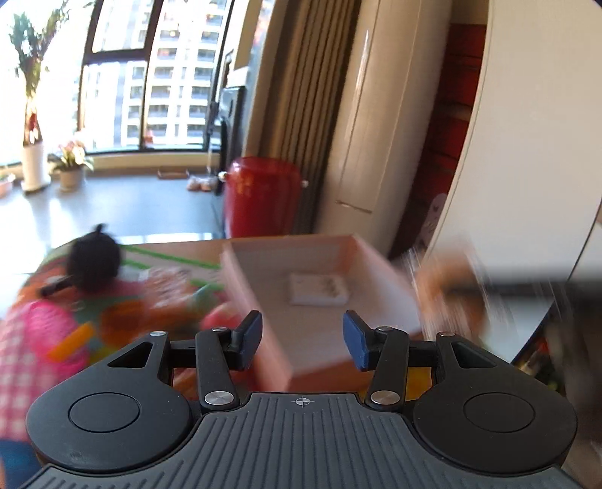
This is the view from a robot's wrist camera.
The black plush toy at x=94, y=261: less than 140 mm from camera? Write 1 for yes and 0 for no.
0
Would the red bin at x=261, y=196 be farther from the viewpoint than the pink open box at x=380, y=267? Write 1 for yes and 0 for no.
1
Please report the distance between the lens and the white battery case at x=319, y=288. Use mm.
about 362 mm
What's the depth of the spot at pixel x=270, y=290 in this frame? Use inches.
about 14 in
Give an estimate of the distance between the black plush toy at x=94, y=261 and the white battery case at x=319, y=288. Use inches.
about 11 in
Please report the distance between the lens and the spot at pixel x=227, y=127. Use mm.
about 1379 mm
